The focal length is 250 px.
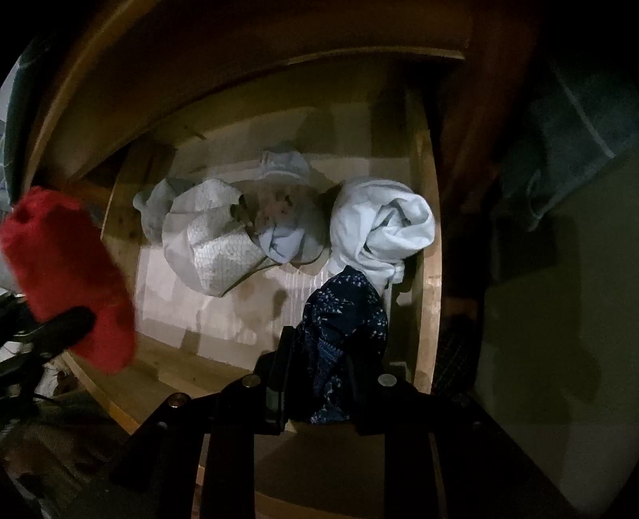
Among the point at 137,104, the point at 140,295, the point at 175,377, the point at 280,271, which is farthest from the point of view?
the point at 140,295

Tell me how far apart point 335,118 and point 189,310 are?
0.26 metres

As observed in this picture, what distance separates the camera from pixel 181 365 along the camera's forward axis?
7.41 inches

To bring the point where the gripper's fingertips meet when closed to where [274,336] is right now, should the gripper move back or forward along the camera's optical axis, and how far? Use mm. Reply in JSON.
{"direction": "forward", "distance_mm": 82}

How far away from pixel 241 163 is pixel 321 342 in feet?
0.76

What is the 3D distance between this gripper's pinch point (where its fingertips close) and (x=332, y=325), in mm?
25

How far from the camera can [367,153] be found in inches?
8.38

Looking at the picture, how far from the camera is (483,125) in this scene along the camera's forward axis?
93 mm

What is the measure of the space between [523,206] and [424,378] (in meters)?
0.12

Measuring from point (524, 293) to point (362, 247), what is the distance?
7.59 inches

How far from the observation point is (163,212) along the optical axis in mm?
236

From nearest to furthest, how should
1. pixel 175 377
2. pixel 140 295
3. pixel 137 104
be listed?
1. pixel 137 104
2. pixel 175 377
3. pixel 140 295

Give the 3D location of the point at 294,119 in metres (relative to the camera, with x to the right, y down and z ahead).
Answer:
(-0.028, -0.172, 0.242)

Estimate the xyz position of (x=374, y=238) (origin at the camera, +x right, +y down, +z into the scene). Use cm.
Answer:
(2.7, -1.6, 12.0)

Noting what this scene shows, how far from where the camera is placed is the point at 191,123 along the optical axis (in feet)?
0.80

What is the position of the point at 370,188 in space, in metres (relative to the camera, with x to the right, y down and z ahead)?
(0.024, -0.039, 0.110)

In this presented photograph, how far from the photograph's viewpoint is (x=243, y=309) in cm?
22.3

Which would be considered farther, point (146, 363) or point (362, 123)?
point (362, 123)

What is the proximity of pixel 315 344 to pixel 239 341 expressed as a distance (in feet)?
0.47

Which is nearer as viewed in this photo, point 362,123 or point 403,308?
point 403,308

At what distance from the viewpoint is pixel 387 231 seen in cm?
11.5

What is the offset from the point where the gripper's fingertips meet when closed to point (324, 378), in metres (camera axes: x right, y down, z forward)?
(0.001, 0.010, -0.029)

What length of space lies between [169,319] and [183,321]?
2.6 centimetres

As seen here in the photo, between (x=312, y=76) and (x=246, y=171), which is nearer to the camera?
(x=312, y=76)

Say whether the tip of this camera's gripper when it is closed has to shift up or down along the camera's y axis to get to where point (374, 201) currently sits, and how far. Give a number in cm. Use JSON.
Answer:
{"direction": "up", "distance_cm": 7.0}

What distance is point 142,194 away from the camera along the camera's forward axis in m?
0.24

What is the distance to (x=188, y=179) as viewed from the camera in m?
0.28
